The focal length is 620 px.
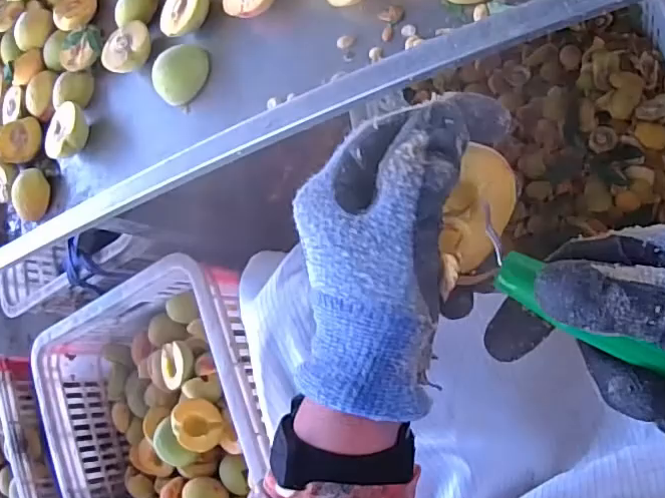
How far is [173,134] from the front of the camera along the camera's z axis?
621 mm

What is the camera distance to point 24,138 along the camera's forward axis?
0.716 meters

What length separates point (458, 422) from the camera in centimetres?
42.5

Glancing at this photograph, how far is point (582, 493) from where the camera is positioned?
31.9cm

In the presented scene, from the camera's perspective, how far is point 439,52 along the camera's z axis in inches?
16.52

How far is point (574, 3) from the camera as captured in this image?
377 mm

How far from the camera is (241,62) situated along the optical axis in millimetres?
582

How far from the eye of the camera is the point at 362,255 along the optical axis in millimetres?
229

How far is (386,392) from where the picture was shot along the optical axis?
0.783 feet
